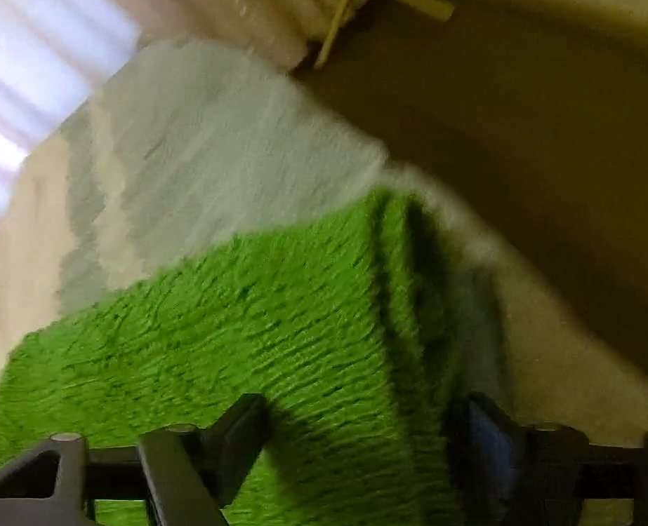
How far are the spot at column 630, row 19 and the spot at column 592, row 391 from each other (m)?
Answer:
1.062 meters
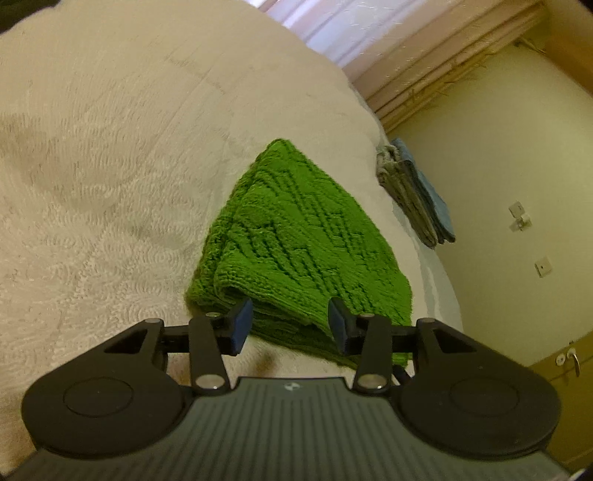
How far are the spot at column 122, row 237 and the spot at column 323, row 415 from each other (m)?
Answer:
0.164 meters
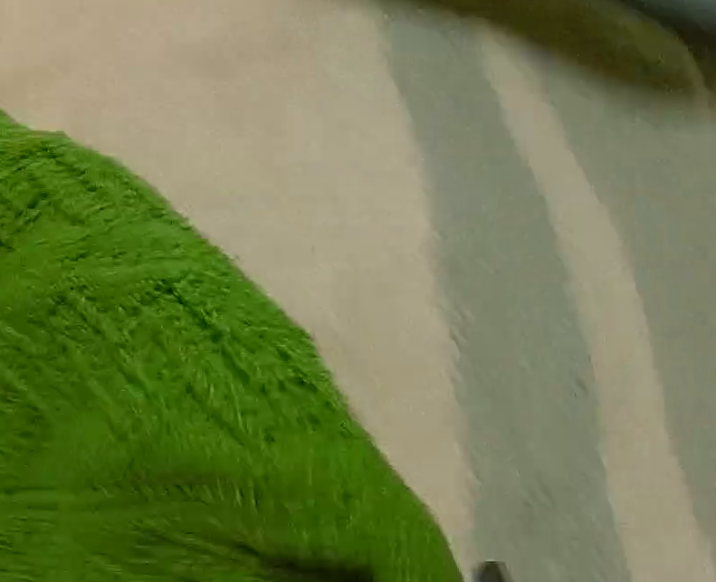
How far are the spot at column 105, row 42 and the spot at column 440, row 90 from each other (m)?
Answer:
0.167 meters
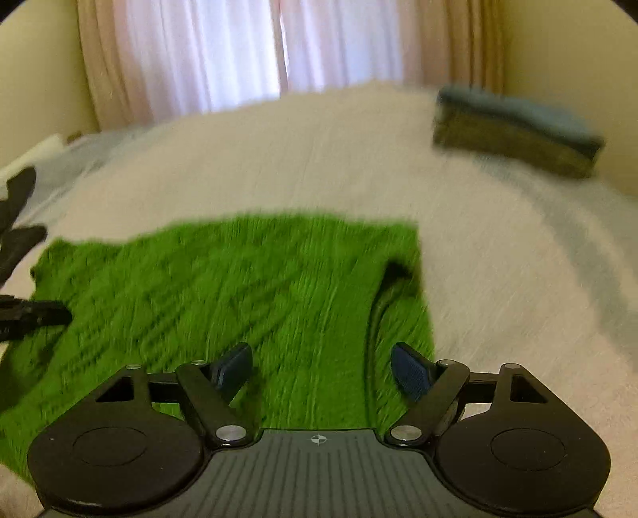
How far are the spot at column 233, row 372 and the spot at column 551, row 351 from each other (m)?
Answer:
0.179 meters
